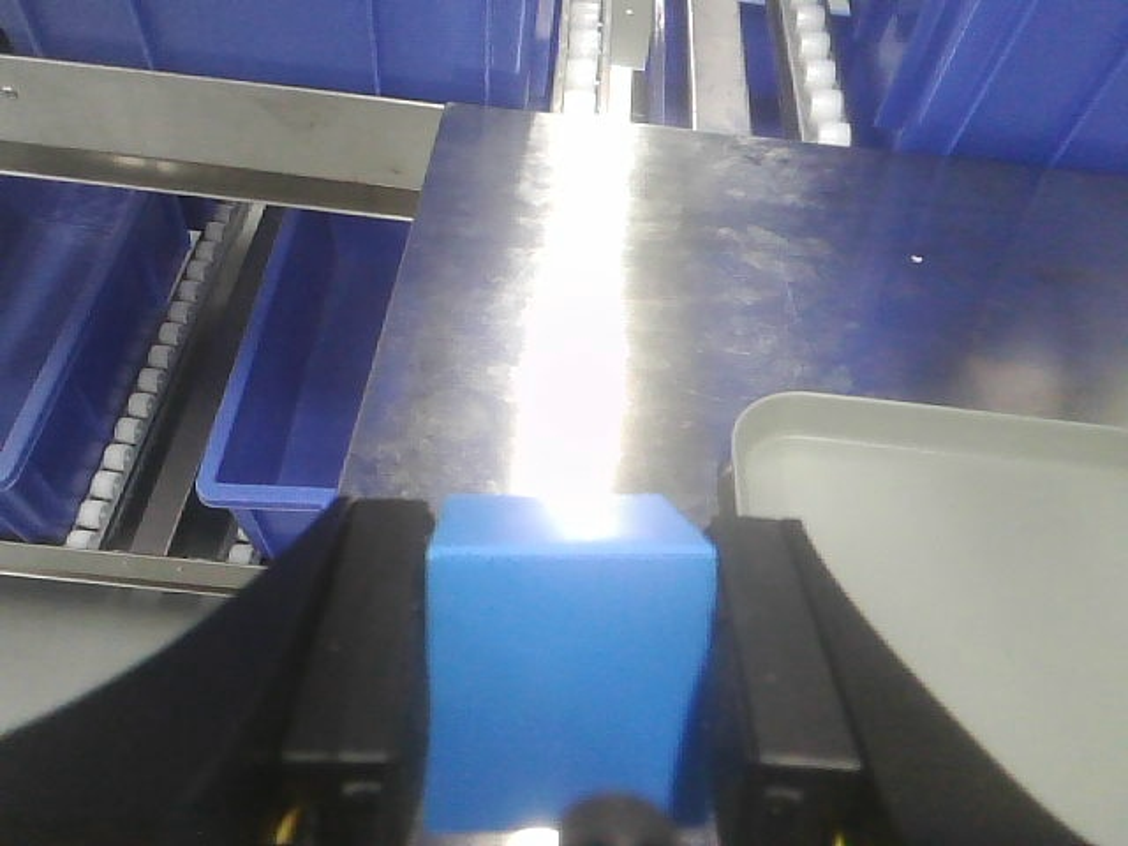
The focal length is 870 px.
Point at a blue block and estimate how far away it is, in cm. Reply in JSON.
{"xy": [570, 615], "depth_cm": 9.9}
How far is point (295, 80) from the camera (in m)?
0.505
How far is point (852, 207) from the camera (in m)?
0.453
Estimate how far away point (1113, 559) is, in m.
0.310
